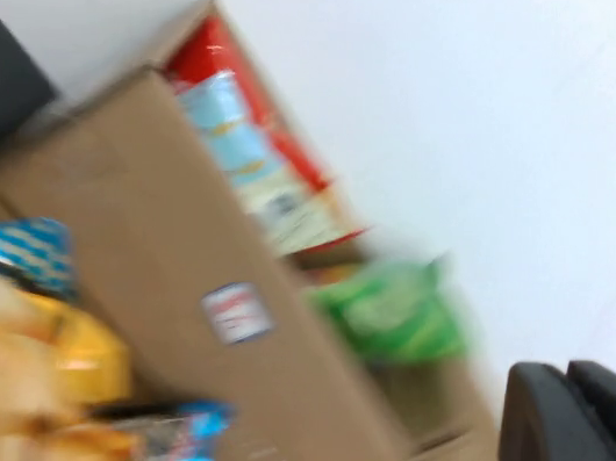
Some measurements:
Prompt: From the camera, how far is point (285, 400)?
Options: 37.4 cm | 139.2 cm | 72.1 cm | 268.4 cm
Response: 37.4 cm

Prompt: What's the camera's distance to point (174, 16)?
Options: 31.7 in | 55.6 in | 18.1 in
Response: 18.1 in

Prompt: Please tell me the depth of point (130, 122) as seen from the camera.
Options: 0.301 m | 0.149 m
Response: 0.301 m

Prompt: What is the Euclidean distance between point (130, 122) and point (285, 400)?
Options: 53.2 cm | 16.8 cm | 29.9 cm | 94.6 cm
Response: 16.8 cm

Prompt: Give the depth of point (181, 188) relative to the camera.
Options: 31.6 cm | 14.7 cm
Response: 31.6 cm

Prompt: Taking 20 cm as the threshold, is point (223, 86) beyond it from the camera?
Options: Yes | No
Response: Yes

